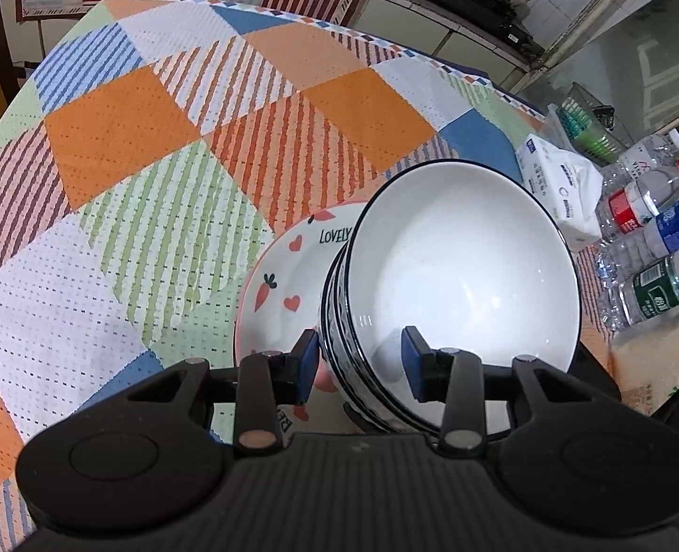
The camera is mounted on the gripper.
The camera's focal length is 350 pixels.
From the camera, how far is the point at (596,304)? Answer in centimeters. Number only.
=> 37.8
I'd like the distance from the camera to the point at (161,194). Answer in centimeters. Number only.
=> 23.7
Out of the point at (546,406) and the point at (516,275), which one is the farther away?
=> point at (516,275)
